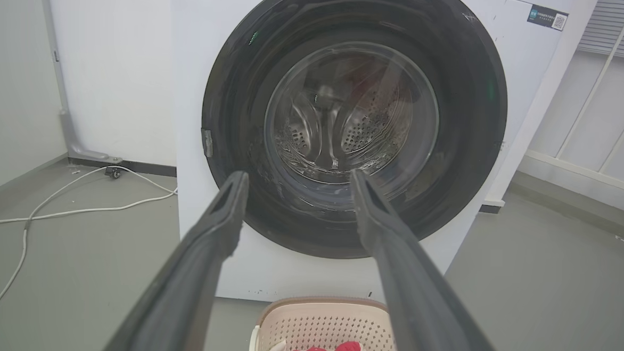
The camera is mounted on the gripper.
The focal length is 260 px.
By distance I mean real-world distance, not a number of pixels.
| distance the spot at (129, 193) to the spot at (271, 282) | 735 millimeters |
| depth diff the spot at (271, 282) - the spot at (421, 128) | 136 millimeters |
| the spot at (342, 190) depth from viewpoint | 559 millimeters |
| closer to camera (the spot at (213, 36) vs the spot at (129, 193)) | the spot at (213, 36) |
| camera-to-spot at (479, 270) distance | 934 millimeters |
